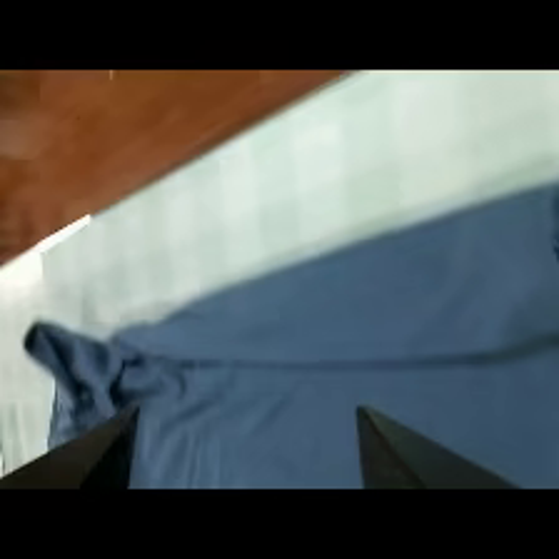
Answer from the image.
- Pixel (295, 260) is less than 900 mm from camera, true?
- yes
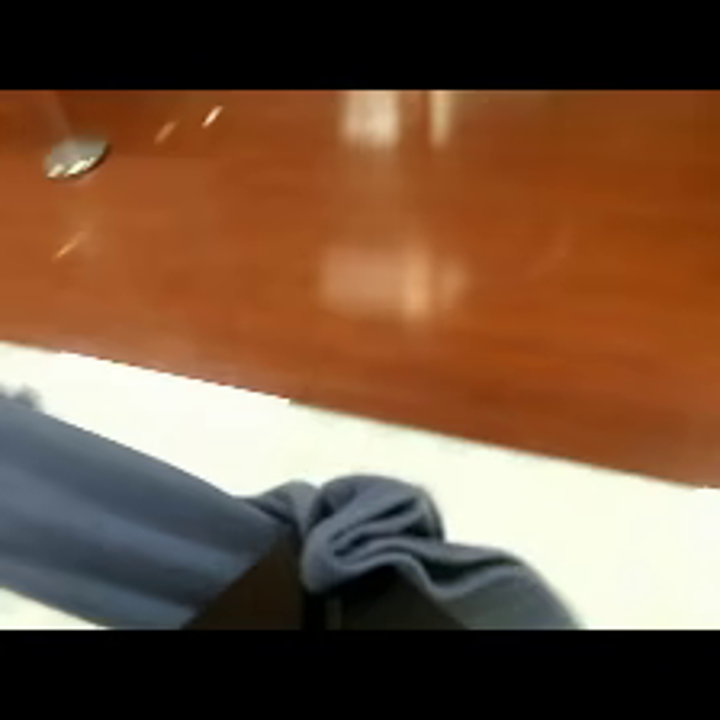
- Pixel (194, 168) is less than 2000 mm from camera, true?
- yes
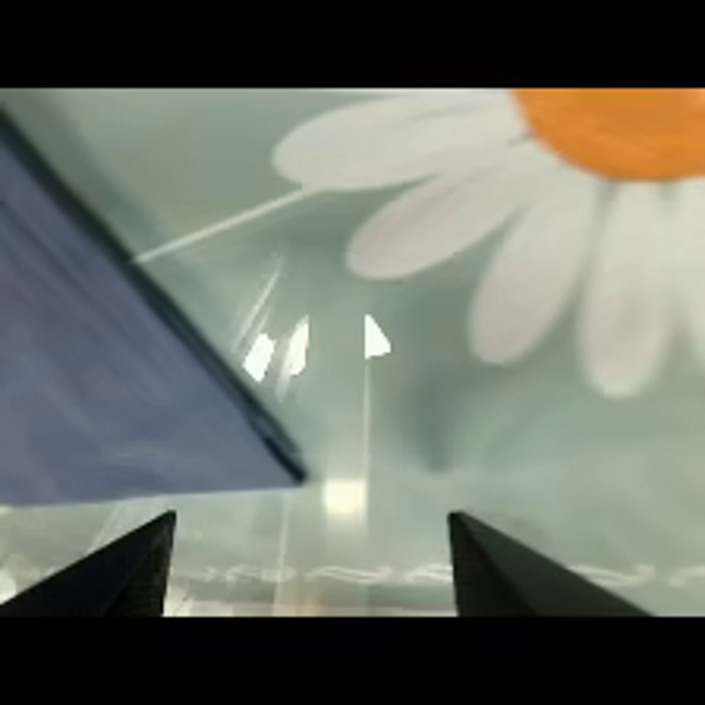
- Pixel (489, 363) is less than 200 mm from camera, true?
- yes
